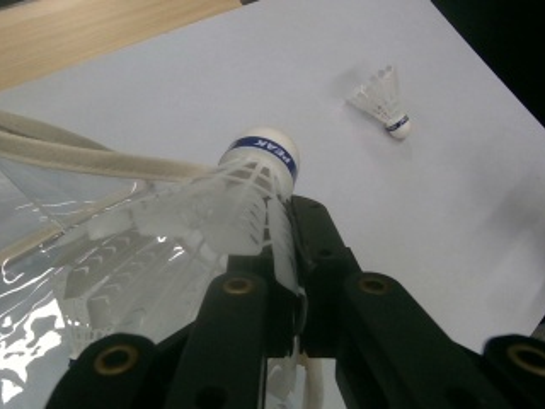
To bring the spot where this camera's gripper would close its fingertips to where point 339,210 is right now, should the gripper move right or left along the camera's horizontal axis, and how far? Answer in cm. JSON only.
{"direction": "right", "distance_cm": 6.7}

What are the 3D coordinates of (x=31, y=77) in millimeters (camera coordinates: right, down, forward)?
(-224, -118, 328)

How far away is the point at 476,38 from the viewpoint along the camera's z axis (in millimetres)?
576

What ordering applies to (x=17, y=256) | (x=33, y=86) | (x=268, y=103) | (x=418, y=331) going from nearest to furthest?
(x=418, y=331), (x=17, y=256), (x=33, y=86), (x=268, y=103)

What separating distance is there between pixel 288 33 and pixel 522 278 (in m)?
0.398

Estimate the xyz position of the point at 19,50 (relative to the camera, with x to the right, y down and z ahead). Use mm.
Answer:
(-243, -148, 337)

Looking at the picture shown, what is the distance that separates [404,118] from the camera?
42.9 centimetres

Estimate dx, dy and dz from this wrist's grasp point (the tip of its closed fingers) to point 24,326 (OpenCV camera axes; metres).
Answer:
(-0.190, 0.085, 0.152)

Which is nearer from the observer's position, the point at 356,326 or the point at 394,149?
the point at 356,326

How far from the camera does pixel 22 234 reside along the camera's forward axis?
0.284 metres

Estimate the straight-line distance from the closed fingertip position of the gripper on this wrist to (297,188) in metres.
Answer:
0.271

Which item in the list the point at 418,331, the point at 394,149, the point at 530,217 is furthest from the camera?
the point at 530,217

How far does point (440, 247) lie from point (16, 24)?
501 millimetres

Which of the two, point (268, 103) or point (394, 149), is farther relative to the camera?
point (394, 149)

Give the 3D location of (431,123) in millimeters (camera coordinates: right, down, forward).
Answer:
(201, -102, 480)

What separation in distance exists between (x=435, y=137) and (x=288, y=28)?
0.226m

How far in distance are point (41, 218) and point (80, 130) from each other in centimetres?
8.8

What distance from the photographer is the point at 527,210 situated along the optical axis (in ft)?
1.586

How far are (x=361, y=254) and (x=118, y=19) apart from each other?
36.1cm

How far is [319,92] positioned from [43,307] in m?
0.352

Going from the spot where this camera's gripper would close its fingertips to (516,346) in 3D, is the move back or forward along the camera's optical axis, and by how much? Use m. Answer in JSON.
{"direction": "back", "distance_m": 0.053}

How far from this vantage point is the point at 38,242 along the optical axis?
0.285 metres

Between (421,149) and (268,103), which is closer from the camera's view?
(268,103)

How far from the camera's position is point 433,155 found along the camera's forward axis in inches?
18.17

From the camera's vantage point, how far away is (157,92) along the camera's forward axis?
36.4cm

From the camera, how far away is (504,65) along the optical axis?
0.586 m

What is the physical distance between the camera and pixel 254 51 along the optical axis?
0.423m
